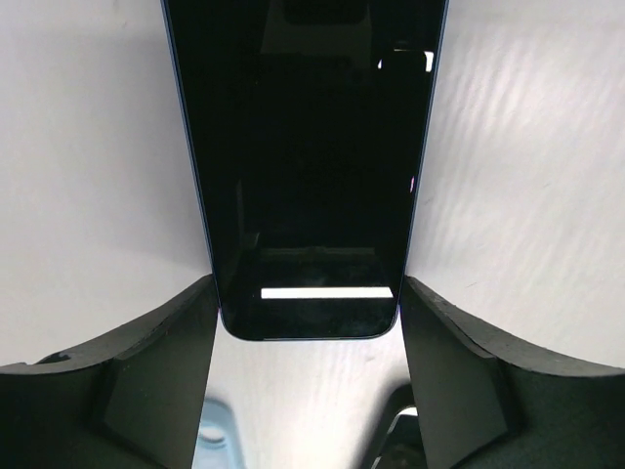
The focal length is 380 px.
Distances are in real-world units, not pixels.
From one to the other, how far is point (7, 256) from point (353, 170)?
0.149 metres

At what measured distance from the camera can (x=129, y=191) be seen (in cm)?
13.9

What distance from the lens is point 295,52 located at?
3.93 inches

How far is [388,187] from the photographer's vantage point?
0.398ft

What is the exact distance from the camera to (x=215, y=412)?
0.208m

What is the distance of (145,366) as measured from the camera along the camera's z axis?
82mm

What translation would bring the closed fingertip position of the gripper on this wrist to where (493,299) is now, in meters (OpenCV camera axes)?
(0.074, 0.007, 0.006)

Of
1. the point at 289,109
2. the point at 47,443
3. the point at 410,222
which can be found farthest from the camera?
the point at 410,222

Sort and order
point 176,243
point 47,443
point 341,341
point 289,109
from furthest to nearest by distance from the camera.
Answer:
point 341,341 → point 176,243 → point 289,109 → point 47,443

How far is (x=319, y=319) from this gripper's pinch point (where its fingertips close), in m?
0.014

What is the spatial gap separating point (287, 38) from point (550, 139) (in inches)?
3.39

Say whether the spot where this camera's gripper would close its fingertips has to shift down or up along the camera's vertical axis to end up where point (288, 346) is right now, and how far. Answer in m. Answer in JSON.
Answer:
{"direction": "down", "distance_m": 0.032}

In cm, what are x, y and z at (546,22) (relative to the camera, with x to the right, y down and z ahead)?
(6.3, -5.9, 10.3)

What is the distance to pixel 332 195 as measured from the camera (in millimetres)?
123

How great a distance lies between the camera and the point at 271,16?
95 millimetres

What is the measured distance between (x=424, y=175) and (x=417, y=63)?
0.123 feet

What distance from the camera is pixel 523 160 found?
12.4 cm

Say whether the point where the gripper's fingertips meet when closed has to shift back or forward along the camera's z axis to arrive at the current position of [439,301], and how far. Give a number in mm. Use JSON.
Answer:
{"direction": "back", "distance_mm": 35}

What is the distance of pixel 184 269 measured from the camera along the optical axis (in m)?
0.157

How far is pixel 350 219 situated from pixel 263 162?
0.034m

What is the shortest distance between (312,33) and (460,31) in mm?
42

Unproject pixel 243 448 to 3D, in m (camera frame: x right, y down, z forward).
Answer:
(-0.043, 0.125, 0.227)

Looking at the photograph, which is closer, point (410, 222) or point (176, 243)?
point (410, 222)

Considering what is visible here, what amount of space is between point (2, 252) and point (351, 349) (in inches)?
6.08

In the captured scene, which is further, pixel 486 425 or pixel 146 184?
pixel 146 184

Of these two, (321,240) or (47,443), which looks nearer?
(47,443)

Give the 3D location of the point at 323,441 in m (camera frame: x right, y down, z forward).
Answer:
(0.005, 0.114, 0.217)
